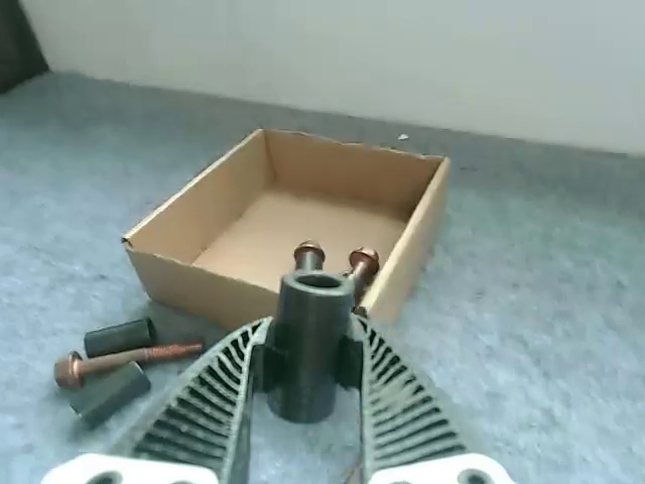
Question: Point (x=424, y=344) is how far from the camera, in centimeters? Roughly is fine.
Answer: Around 25 cm.

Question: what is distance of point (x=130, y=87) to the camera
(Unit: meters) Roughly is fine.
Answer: Around 0.61 m.

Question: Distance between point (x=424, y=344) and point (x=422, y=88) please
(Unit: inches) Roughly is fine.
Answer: Around 11 in.

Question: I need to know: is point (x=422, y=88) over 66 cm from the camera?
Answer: No.

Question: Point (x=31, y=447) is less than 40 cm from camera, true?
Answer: Yes.

